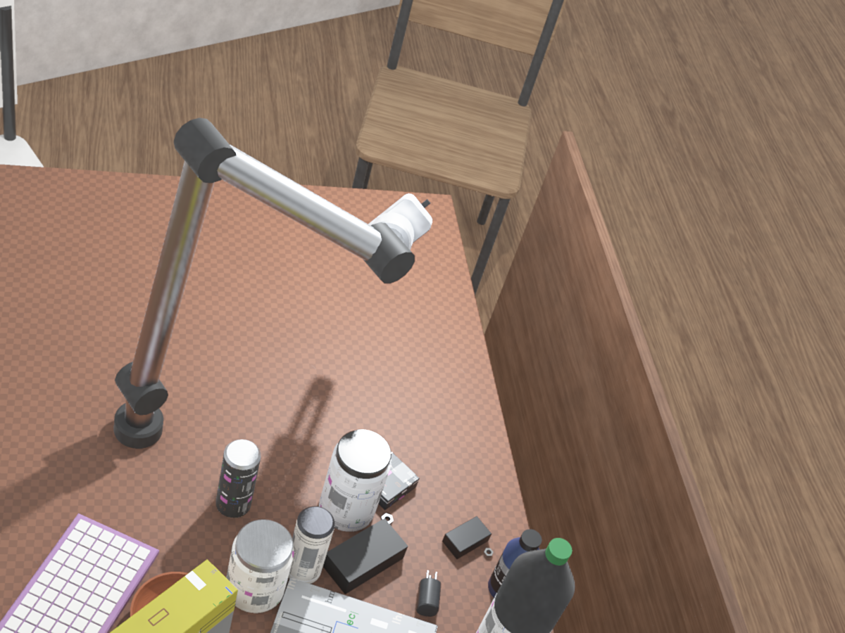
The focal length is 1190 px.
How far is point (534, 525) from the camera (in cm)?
238.5
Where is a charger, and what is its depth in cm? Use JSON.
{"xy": [429, 596], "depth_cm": 171.7}
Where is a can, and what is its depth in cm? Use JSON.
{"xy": [310, 543], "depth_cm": 163.9}
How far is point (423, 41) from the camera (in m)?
4.254
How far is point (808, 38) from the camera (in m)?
4.886
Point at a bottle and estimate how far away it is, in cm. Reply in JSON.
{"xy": [532, 592], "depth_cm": 150.9}
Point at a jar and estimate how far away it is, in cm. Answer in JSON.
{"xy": [260, 565], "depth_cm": 159.3}
